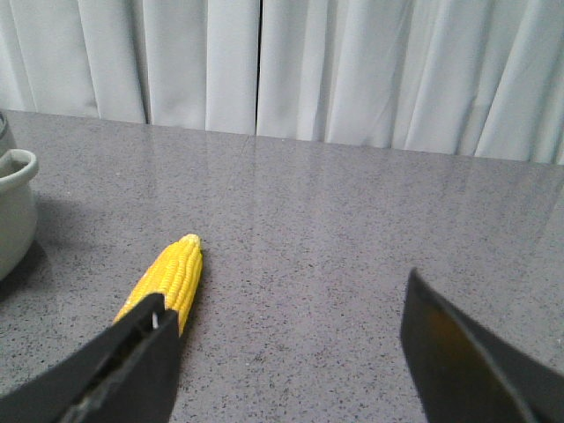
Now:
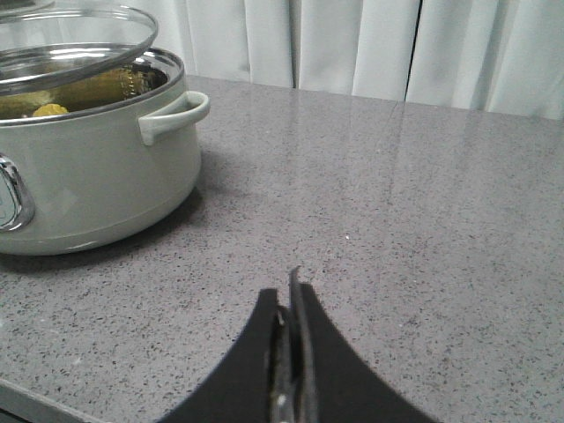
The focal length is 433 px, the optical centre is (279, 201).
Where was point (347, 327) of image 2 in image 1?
[197, 376]
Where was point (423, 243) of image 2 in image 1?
[269, 277]
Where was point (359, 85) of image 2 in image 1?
[212, 120]
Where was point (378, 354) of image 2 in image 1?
[226, 398]
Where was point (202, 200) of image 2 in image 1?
[41, 259]
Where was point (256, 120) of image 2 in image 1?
[105, 161]
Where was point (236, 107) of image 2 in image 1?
[83, 148]
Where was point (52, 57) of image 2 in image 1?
out of view
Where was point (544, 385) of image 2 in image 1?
[366, 398]
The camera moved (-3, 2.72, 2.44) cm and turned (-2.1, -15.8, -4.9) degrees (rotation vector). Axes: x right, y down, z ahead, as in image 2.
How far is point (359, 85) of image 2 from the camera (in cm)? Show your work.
In image 1: (212, 120)
Lens distortion: small
With the camera's turn undone = (212, 120) rotated by (2.1, 15.8, 4.9) degrees = (340, 103)
Parallax in x = 340 - 359 = -19 px
Pixels from centre = 340 - 279 = 61 px
Depth = (focal length × move right - pixels from centre × move ahead) / parallax = (433 × (-3) - 61 × 2.44) / (-19) = (-1299 - 148.84) / (-19) = -1447.84 / (-19) = 76.2 cm
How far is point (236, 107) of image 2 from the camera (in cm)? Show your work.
In image 1: (83, 148)
Lens distortion: small
With the camera's turn undone = (83, 148) rotated by (2.1, 15.8, 4.9) degrees = (218, 126)
Parallax in y = 126 - 107 = 19 px
Pixels from centre = 126 - 201 = -75 px
Depth = (focal length × move down - pixels from centre × move ahead) / parallax = (433 × 2.72 - (-75) × 2.44) / 19 = (1177.76 - (-183)) / 19 = 1360.76 / 19 = 71.6 cm
